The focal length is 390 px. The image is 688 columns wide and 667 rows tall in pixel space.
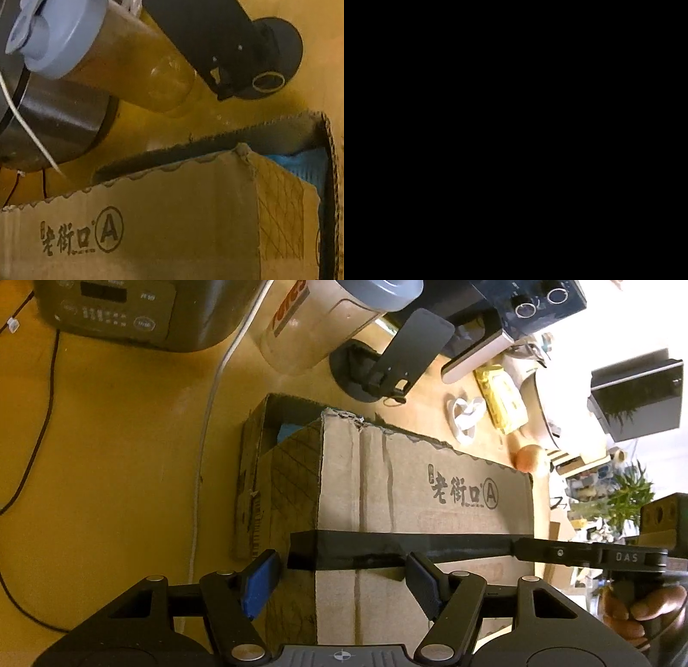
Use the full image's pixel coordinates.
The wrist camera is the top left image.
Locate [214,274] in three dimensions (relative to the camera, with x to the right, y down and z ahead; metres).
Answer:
(0.014, 0.044, 0.123)

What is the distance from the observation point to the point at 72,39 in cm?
28.4

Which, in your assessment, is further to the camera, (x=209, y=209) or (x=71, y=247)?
(x=71, y=247)

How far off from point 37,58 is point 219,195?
22.5 centimetres

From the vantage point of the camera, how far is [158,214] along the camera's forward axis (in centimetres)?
14.5

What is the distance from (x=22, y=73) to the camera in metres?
0.360

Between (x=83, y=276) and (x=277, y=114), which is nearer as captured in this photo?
(x=83, y=276)

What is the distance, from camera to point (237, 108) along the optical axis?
372mm

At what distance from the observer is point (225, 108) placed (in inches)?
14.99

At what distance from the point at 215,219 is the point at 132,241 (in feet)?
0.138

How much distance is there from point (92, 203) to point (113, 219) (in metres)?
0.018

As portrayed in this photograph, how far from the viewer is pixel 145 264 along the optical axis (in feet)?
0.474

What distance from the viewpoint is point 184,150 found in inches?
12.15

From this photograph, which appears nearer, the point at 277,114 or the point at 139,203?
the point at 139,203

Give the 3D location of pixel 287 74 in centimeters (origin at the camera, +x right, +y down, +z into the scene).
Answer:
(10.4, -6.3, 34.3)

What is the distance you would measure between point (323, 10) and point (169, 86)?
16.6 centimetres

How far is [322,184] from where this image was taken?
0.900 ft
